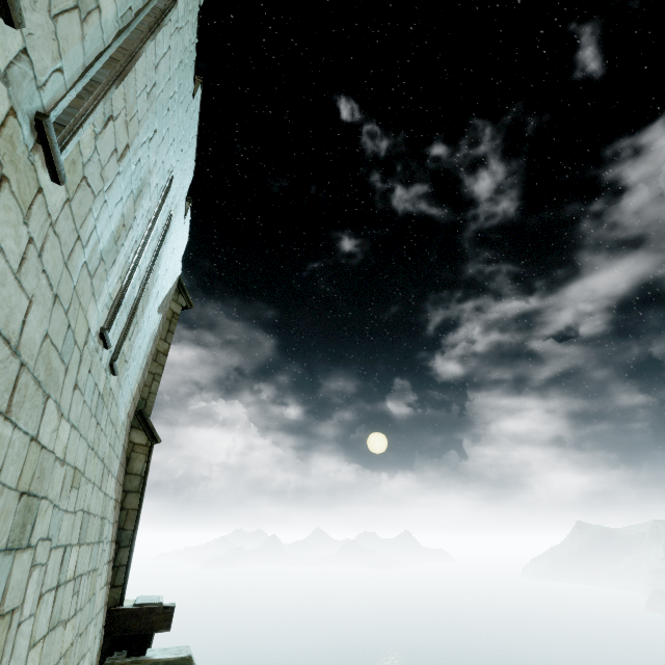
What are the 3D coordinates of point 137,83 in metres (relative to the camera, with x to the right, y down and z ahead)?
(-2.12, -2.71, 3.62)

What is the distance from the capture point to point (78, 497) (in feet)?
12.7

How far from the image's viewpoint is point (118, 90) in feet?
10.5

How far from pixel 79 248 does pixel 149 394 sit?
662 cm

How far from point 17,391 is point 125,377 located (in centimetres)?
468

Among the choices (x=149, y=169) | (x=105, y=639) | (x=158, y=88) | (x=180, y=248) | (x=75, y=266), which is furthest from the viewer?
(x=180, y=248)

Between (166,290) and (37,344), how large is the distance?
22.7 ft

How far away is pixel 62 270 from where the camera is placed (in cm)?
281

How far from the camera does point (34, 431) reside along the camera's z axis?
249cm

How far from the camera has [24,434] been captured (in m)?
2.32

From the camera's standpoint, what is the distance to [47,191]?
2.36 metres

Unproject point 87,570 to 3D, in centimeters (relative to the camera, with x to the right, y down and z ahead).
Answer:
(-350, 342, 476)

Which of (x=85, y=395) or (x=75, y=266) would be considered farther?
(x=85, y=395)

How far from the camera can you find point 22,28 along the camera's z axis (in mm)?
1833

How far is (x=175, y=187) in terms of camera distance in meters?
6.85

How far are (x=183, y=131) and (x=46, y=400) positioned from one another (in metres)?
5.84

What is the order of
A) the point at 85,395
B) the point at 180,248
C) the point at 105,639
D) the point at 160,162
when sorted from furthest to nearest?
the point at 180,248
the point at 105,639
the point at 160,162
the point at 85,395

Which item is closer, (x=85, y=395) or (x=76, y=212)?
(x=76, y=212)

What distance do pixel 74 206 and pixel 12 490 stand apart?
7.35 ft

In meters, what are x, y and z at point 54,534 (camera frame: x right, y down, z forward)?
(-2.62, 1.90, 3.13)

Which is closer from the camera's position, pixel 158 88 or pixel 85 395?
pixel 85 395

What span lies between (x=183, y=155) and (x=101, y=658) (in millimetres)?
10277

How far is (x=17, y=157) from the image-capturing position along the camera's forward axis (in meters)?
1.93
